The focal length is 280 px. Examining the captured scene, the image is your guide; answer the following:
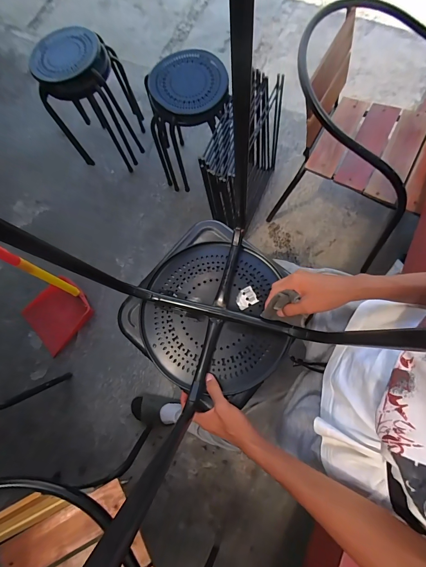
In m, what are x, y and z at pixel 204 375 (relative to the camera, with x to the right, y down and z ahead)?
(-0.015, 0.162, 0.500)

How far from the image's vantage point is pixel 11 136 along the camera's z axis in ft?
4.949

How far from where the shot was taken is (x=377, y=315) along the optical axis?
47.0cm

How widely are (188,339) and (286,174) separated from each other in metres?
1.236

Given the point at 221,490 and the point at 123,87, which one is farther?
the point at 123,87

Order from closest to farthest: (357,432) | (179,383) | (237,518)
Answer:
(357,432) → (179,383) → (237,518)

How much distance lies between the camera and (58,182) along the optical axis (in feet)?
4.767

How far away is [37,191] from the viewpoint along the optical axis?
1.468 metres

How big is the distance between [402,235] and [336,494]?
4.013ft

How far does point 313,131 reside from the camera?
90.3cm

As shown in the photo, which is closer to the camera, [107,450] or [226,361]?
[226,361]

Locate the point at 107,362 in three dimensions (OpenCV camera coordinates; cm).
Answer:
(-46.8, 35.2, 125.7)

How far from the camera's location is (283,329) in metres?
0.504

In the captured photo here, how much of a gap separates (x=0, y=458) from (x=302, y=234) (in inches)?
62.34

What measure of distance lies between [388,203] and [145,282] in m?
0.852

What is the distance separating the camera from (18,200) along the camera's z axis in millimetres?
1500

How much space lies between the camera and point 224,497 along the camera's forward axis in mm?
1116

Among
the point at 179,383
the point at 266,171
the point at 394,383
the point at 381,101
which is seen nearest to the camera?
the point at 394,383

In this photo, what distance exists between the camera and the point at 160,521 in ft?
3.371

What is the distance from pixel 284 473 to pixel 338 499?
72 mm

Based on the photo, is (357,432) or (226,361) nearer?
(357,432)

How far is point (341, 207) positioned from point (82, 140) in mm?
1360

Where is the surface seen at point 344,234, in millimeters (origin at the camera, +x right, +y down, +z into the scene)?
(603, -227, 1300)
